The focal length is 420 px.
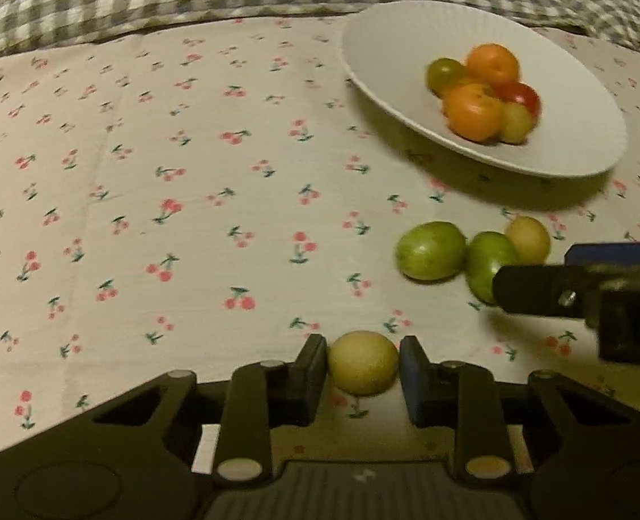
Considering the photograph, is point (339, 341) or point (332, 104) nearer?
point (339, 341)

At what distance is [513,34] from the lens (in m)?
0.30

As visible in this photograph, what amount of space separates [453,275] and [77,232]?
0.20 m

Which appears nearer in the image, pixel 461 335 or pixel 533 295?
pixel 533 295

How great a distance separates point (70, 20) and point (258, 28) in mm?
183

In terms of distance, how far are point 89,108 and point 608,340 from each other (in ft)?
1.08

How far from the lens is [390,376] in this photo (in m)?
0.15

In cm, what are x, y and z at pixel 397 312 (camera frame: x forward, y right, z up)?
(19.2, 3.5, -2.4)

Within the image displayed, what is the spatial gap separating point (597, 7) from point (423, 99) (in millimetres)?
407

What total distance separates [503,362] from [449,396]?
93 mm

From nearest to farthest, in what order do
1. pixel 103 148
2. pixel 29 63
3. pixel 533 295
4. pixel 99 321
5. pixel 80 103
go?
1. pixel 533 295
2. pixel 99 321
3. pixel 103 148
4. pixel 80 103
5. pixel 29 63

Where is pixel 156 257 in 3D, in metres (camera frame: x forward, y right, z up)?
(0.203, -0.083, 0.001)

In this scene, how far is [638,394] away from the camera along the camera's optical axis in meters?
0.17

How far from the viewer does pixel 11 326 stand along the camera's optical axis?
173 mm

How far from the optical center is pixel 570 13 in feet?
1.17

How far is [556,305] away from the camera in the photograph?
12.4 cm

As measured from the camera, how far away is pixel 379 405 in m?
0.17

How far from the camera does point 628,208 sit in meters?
0.24

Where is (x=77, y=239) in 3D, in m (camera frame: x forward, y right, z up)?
(0.205, -0.134, 0.010)

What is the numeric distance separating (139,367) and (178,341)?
0.87 inches

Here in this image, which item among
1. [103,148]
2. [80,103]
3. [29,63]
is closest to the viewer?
[103,148]

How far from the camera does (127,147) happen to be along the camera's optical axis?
0.24m

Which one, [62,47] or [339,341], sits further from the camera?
[62,47]
